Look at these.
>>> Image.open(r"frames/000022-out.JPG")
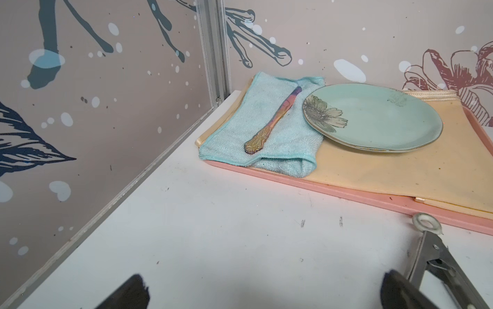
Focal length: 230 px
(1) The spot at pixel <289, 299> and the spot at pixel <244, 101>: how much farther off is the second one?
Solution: 0.232 meters
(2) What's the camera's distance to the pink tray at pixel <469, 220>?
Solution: 0.219 meters
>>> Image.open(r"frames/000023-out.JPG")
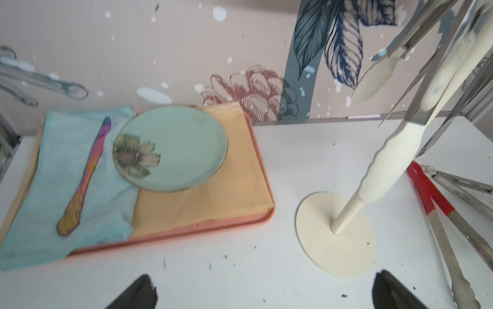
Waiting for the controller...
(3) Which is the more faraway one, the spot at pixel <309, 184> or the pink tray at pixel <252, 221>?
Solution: the spot at pixel <309, 184>
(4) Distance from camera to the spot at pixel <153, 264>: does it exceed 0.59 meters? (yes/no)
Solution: no
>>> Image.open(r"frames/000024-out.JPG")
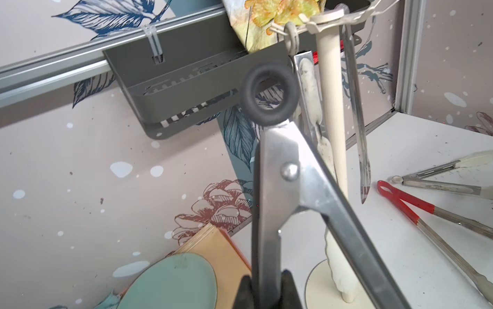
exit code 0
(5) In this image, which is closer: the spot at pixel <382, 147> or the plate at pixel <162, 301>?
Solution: the plate at pixel <162, 301>
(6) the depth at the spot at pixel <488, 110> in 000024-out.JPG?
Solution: 0.624 meters
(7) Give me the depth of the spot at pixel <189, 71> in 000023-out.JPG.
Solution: 0.470 meters
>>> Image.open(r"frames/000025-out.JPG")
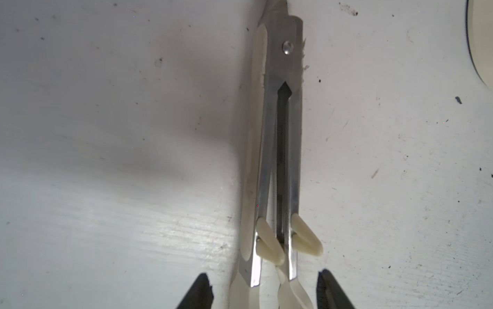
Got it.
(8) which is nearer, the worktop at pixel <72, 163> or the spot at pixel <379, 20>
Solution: the worktop at pixel <72, 163>
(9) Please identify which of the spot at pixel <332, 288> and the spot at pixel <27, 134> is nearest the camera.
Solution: the spot at pixel <332, 288>
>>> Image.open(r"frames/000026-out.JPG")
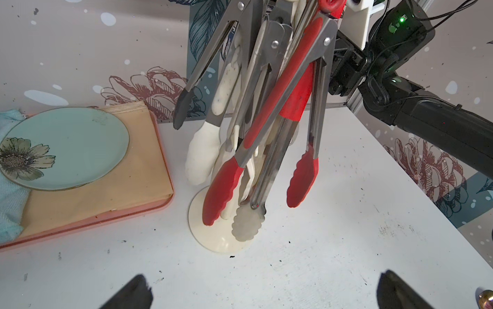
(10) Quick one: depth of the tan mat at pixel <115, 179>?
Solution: 0.459 meters
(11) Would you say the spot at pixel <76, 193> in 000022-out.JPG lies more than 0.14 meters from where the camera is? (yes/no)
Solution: yes
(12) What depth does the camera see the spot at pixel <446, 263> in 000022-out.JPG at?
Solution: 0.183 meters
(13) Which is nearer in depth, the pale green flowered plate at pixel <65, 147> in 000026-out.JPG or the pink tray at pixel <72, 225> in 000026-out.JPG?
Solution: the pink tray
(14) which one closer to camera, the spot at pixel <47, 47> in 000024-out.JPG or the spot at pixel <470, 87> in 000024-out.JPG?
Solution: the spot at pixel <47, 47> in 000024-out.JPG
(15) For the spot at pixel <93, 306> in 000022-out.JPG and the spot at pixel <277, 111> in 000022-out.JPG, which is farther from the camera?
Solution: the spot at pixel <277, 111> in 000022-out.JPG
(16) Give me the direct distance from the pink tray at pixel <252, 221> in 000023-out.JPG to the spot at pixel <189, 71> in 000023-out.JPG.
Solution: 0.296 meters
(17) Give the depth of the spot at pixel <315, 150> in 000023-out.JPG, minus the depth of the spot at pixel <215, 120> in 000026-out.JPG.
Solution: 0.255 meters
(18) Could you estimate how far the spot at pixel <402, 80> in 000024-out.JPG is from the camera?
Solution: 0.767 meters
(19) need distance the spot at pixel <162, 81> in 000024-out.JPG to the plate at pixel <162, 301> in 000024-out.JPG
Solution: 0.377 meters
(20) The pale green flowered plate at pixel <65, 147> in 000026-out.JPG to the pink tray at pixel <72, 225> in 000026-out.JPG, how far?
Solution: 0.158 meters
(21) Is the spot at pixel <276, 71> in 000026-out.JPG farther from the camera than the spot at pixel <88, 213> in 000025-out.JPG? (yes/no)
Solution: yes
